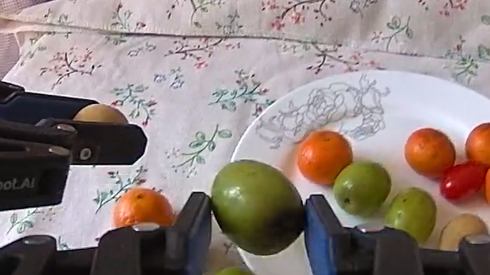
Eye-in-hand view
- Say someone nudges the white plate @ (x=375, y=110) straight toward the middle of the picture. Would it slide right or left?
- Left
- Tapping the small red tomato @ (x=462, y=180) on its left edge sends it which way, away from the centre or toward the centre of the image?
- Away from the centre
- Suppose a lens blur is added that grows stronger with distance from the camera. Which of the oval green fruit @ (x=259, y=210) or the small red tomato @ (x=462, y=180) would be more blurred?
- The small red tomato
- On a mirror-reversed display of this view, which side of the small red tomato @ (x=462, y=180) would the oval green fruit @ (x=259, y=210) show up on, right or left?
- Right
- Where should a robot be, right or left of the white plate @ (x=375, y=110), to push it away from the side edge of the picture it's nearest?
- Right
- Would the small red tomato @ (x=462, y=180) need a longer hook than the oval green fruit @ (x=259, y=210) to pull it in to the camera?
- Yes
